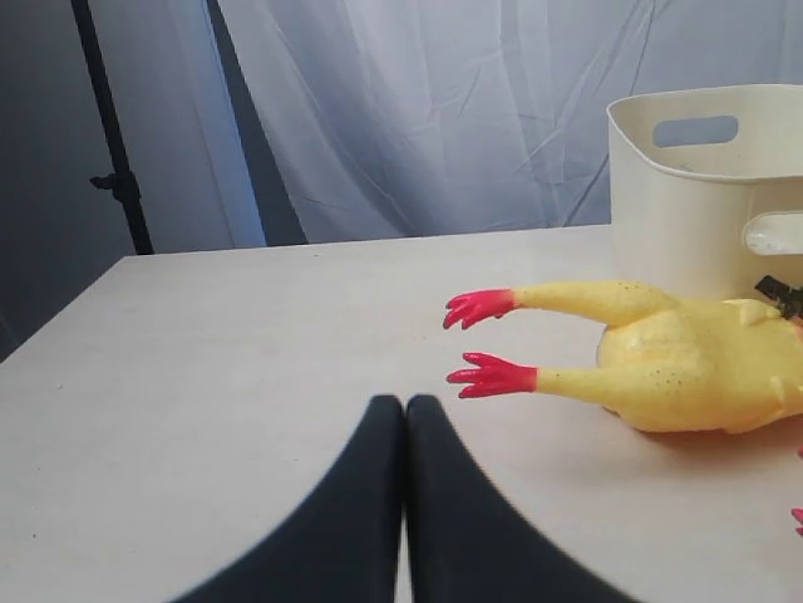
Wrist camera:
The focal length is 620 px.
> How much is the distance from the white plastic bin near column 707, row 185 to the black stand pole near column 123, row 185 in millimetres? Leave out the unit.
701
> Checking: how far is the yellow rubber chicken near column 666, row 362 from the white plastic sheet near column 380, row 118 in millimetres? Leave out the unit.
595
